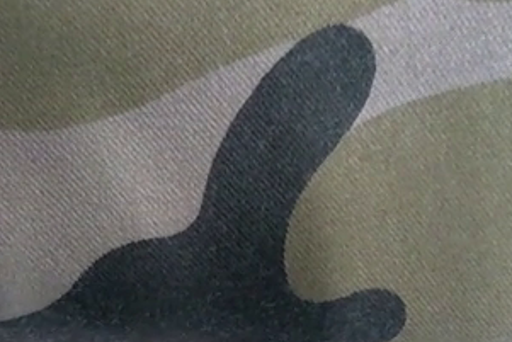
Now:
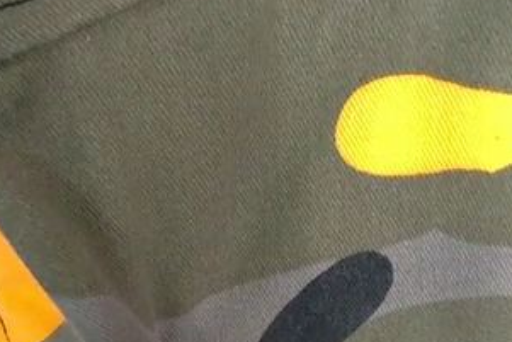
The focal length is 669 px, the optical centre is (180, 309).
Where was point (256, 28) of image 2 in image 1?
out of view
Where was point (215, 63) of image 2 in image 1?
out of view
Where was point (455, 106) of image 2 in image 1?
out of view
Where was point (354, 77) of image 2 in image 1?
out of view
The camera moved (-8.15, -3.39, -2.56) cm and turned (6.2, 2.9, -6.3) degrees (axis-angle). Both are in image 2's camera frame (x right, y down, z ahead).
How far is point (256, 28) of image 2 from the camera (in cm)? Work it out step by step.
In image 1: out of view, so can't triangulate
Depth by eye ≈ 11.5 cm
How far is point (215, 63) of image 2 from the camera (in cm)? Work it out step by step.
In image 1: out of view, so can't triangulate
Depth by eye ≈ 11.7 cm
